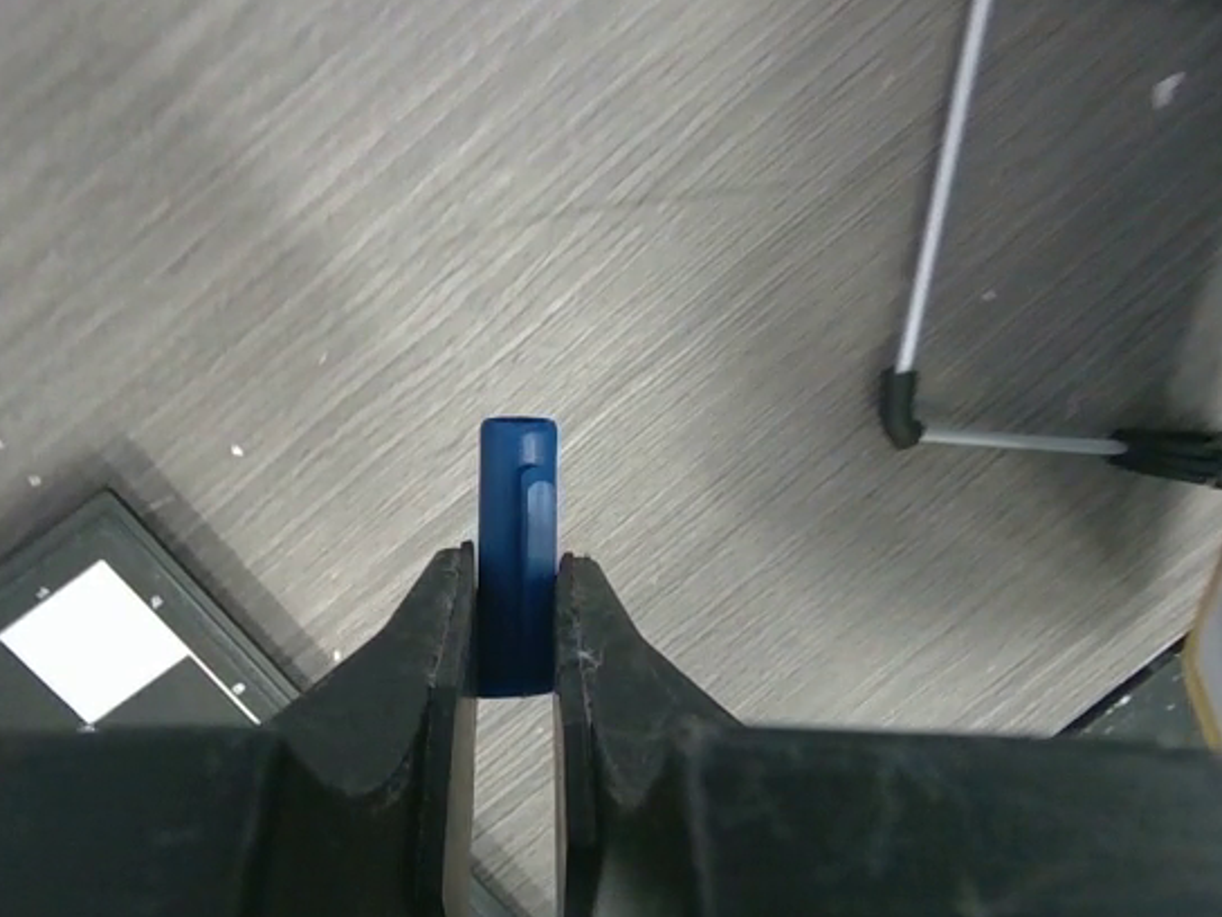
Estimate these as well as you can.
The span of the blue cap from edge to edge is 1.1 cm.
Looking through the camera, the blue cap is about 13.5 cm away.
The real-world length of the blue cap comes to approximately 3.8 cm.
